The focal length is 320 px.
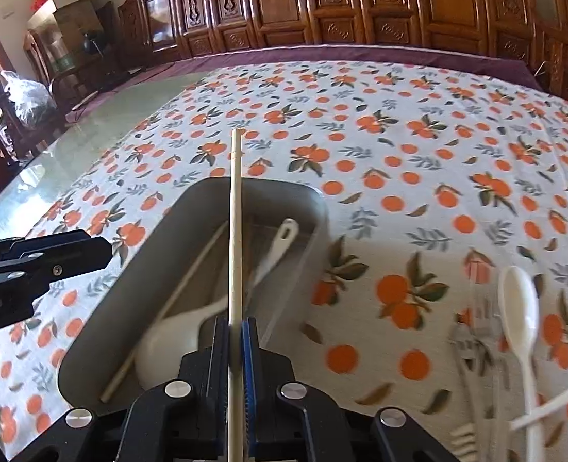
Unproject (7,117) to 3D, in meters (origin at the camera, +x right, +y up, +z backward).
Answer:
(-1.137, 0.517, -0.902)

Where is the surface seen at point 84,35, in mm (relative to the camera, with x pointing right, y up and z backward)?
(-1077, 1160, -1294)

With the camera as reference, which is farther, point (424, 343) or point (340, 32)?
point (340, 32)

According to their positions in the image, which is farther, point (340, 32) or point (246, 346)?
point (340, 32)

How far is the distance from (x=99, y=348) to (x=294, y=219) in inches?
7.07

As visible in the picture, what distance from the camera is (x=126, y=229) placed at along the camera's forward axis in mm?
327

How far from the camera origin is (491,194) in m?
0.268

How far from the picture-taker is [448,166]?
12.02 inches

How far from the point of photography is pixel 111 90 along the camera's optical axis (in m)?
1.337

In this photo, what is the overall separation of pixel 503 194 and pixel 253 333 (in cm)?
29.3

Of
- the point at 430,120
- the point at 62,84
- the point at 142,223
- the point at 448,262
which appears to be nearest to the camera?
the point at 448,262

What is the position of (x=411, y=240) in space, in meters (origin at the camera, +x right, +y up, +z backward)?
(0.106, -0.006, -0.249)

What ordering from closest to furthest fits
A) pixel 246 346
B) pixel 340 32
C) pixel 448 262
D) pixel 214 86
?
1. pixel 246 346
2. pixel 448 262
3. pixel 214 86
4. pixel 340 32

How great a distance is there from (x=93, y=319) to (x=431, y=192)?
0.306 metres

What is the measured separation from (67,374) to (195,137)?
37.6 centimetres

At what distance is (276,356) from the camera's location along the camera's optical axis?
3.87 inches

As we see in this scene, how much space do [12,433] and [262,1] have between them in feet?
5.057

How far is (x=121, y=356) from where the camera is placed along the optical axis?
202 mm

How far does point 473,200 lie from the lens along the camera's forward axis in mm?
267

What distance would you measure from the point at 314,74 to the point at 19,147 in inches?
55.43

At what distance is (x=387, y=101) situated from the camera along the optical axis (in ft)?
1.394

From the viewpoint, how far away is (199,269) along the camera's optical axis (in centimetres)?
26.4
